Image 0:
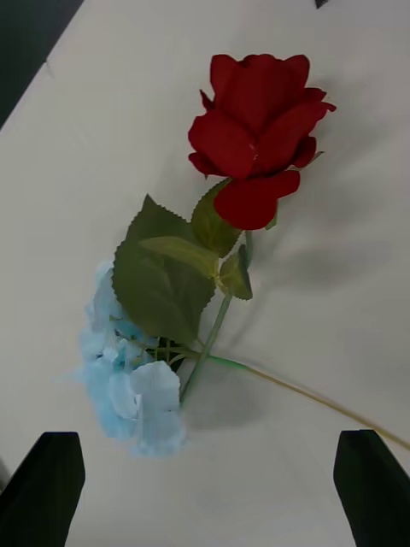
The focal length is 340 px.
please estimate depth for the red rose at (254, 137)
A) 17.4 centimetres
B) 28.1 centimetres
A)

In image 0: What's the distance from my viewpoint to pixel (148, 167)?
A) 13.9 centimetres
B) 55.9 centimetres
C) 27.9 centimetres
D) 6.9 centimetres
C)

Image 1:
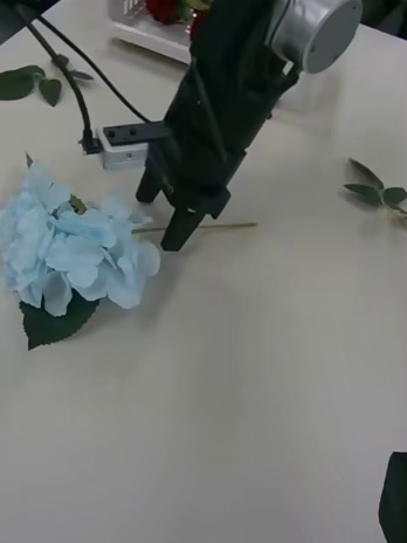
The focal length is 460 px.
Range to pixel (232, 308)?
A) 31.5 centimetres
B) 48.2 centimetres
B)

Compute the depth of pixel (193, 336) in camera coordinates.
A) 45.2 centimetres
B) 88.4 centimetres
A)

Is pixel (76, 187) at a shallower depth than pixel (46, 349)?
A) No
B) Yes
A)

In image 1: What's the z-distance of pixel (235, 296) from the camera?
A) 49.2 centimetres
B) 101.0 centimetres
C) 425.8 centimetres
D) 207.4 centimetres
A)

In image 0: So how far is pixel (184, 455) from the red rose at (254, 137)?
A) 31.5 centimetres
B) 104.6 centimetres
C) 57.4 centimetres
A)

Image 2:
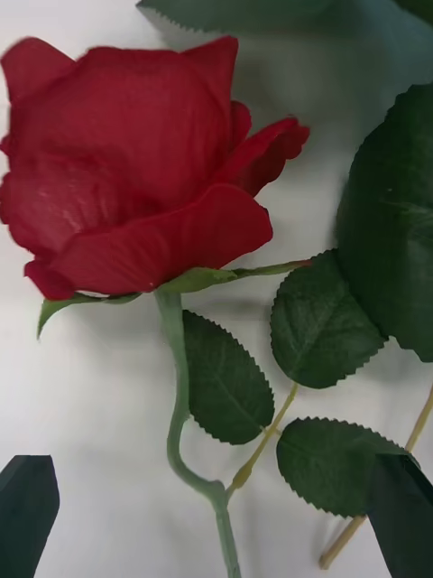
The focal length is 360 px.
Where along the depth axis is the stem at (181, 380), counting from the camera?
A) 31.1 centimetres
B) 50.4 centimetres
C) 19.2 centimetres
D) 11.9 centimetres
D)

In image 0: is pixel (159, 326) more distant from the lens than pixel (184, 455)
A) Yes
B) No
B)

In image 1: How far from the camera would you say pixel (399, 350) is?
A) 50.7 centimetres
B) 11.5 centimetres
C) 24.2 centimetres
A)

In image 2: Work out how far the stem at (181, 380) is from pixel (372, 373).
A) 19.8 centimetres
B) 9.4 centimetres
B)

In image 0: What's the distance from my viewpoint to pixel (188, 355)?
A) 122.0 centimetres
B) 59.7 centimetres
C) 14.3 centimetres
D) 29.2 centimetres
D)

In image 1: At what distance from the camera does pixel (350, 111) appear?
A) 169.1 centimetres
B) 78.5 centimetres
B)

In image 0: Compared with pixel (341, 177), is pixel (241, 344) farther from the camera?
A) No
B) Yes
B)

